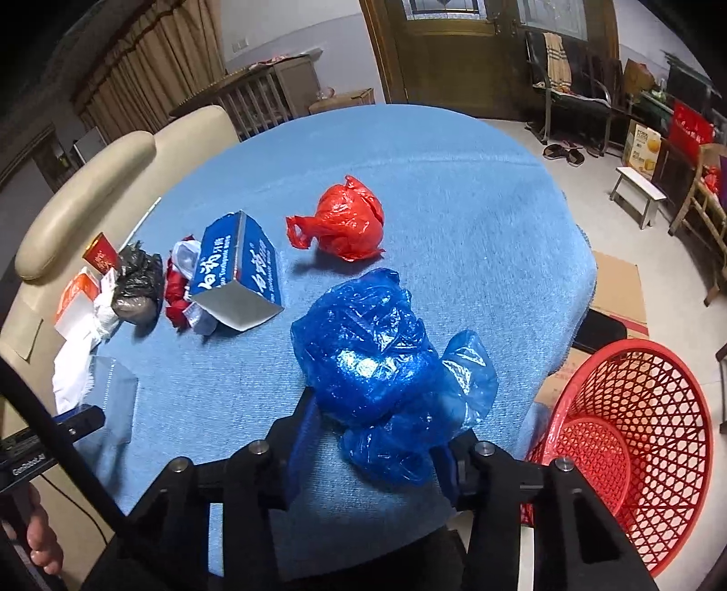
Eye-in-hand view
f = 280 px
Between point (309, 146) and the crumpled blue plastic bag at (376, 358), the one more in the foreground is the crumpled blue plastic bag at (376, 358).
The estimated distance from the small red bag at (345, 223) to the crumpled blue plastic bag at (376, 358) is 123 millimeters.
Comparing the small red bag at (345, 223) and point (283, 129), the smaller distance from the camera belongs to the small red bag at (345, 223).
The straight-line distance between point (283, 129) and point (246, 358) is 633 millimeters.
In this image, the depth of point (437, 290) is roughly 186 millimeters.
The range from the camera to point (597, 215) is 976 millimeters.
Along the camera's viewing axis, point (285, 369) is 179 millimeters out.
